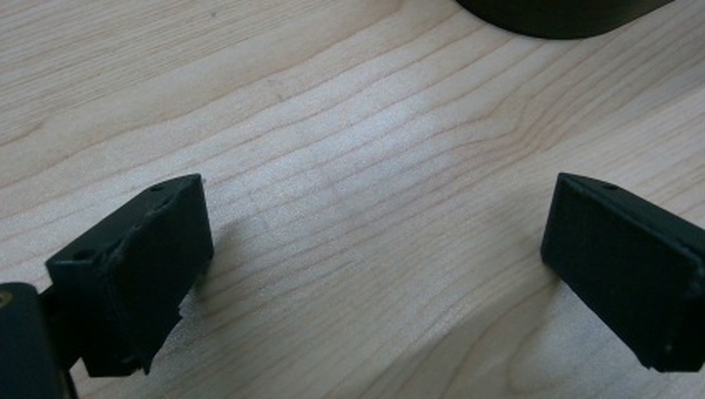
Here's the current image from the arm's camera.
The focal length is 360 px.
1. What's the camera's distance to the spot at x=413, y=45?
12.6 centimeters
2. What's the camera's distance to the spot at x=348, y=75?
12.0 centimeters
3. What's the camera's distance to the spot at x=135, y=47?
12.3 centimeters
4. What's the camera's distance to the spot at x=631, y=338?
6.7 centimeters
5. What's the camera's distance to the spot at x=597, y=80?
12.1 centimeters
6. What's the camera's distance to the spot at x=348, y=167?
10.7 centimeters
